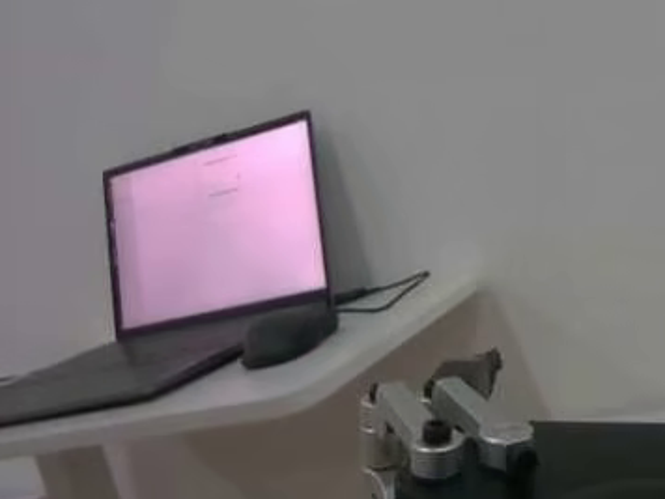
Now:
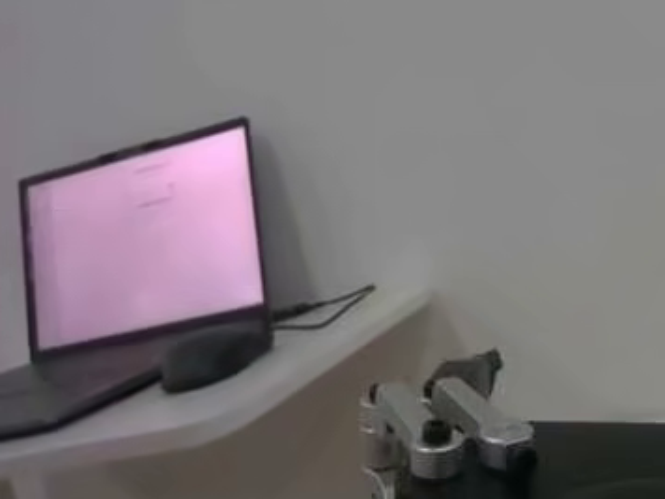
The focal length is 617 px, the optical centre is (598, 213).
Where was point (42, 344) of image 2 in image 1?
[125, 324]
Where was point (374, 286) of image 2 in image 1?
[428, 273]
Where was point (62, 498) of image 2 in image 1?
[144, 465]
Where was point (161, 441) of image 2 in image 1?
[247, 413]
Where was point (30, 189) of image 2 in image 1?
[112, 180]
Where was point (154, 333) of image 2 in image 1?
[225, 315]
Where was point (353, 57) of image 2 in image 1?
[409, 52]
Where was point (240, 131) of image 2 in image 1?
[302, 124]
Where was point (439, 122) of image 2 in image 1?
[491, 114]
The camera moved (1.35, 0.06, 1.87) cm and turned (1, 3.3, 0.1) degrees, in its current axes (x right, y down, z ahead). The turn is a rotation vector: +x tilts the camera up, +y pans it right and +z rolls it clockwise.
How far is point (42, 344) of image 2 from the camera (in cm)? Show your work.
In image 1: (125, 324)
Lens distortion: too large to triangulate
Estimated depth ≈ 77.0 cm
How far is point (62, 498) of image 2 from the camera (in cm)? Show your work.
In image 1: (144, 465)
Lens distortion: too large to triangulate
Estimated depth ≈ 88.0 cm
